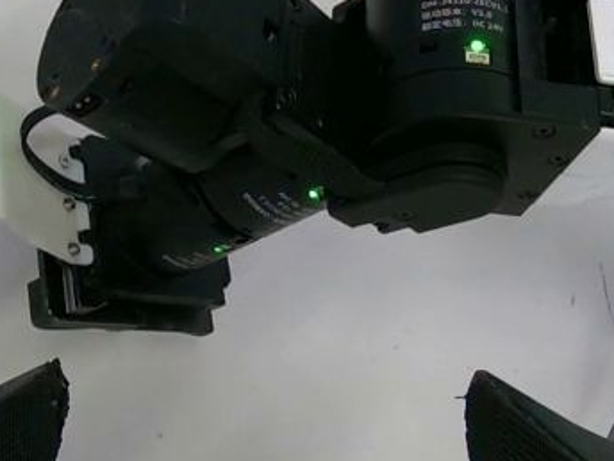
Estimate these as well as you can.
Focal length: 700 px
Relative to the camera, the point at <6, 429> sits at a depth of 11.6 centimetres.
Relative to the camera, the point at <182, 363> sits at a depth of 42.4 centimetres.
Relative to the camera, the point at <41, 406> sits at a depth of 13.2 centimetres.
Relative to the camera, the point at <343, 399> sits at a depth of 46.7 centimetres.
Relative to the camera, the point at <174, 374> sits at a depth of 41.8 centimetres.
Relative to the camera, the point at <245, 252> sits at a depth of 47.2 centimetres.
